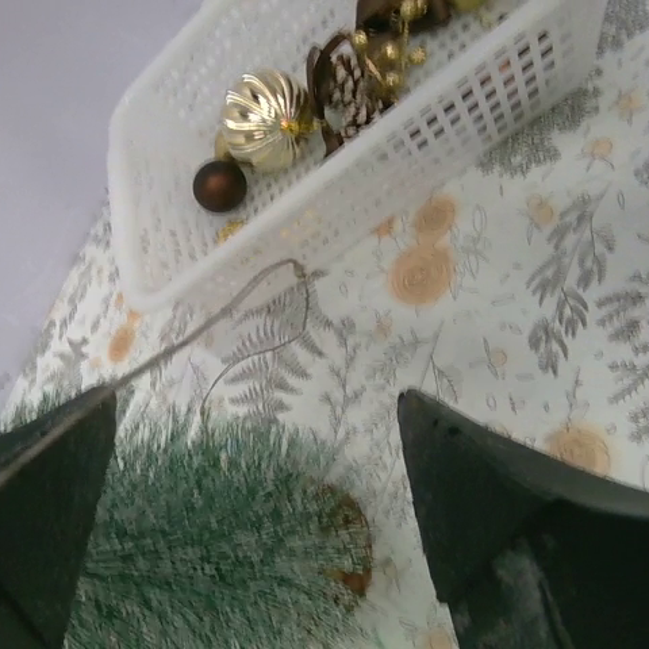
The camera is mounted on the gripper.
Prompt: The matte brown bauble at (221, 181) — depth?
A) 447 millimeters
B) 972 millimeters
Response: A

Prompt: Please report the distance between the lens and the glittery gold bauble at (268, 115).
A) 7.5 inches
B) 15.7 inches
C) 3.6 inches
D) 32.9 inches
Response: B

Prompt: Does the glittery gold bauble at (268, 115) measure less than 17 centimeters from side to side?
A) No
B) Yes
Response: B

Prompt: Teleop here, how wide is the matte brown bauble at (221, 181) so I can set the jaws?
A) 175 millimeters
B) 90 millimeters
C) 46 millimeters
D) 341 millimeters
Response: C

